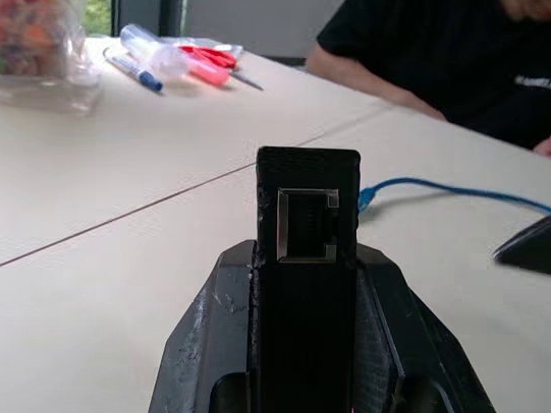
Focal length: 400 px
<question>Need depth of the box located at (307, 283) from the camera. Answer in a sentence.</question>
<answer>The z-distance from the camera to the box located at (307, 283) is 7.7 centimeters.</answer>
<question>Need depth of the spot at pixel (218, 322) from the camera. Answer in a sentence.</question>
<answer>The z-distance from the camera to the spot at pixel (218, 322) is 6.4 centimeters.</answer>
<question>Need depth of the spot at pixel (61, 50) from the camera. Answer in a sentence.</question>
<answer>The z-distance from the camera to the spot at pixel (61, 50) is 33.8 centimeters.</answer>
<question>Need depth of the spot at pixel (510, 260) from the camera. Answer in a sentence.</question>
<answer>The z-distance from the camera to the spot at pixel (510, 260) is 16.9 centimeters.</answer>
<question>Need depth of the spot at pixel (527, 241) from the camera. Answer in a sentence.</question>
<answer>The z-distance from the camera to the spot at pixel (527, 241) is 16.6 centimeters.</answer>
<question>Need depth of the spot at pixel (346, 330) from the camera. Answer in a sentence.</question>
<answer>The z-distance from the camera to the spot at pixel (346, 330) is 7.8 centimeters.</answer>
